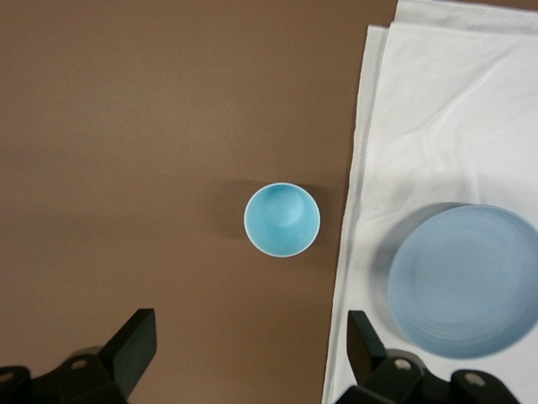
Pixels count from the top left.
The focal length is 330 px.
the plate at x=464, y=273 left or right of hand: right
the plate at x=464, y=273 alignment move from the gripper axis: right 0.255 m; down 0.045 m
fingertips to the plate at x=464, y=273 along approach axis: 0.244 m
